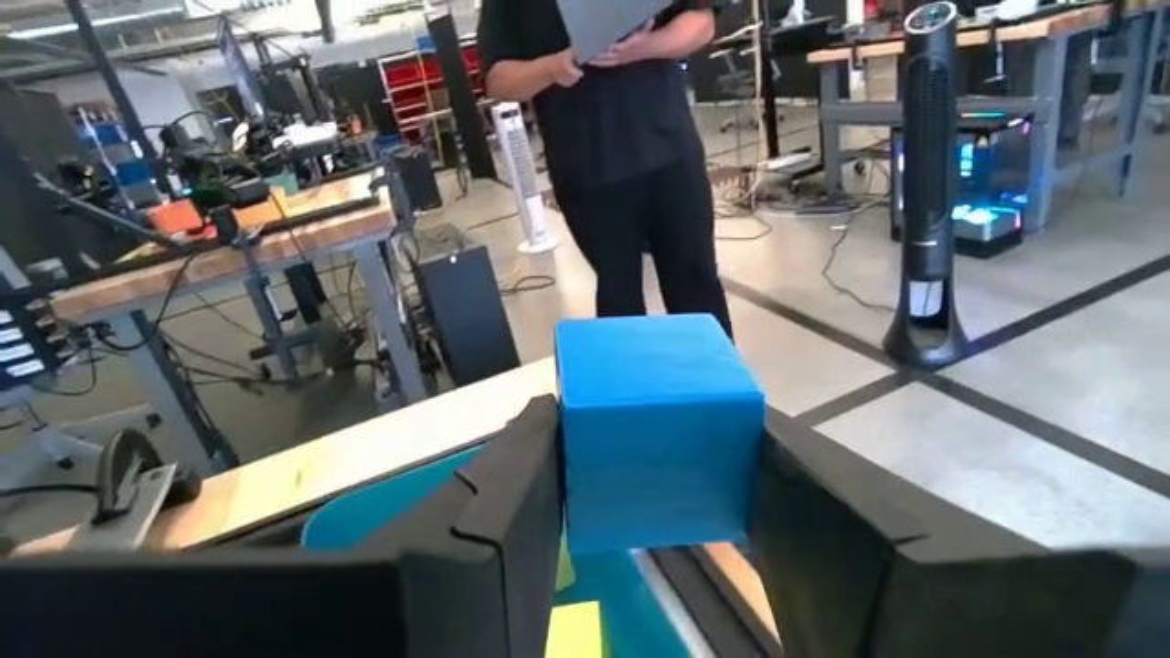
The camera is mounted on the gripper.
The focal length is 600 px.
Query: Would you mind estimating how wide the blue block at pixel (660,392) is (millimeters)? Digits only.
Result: 30
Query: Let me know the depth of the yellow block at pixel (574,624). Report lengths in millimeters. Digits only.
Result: 225
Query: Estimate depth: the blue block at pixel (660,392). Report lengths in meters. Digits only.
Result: 0.086
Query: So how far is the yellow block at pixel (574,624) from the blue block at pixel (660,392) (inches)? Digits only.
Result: 6.9
